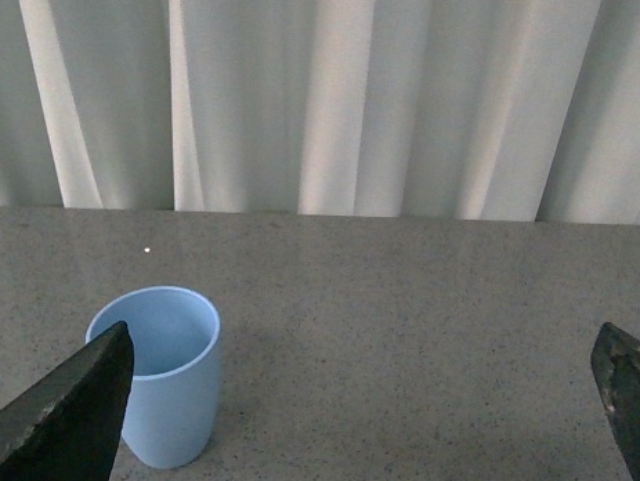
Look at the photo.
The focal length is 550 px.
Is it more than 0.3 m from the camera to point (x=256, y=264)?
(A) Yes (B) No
(A) Yes
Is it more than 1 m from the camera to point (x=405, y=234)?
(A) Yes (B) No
(B) No
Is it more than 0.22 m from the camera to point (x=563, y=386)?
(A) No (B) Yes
(B) Yes
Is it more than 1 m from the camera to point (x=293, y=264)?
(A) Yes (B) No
(B) No
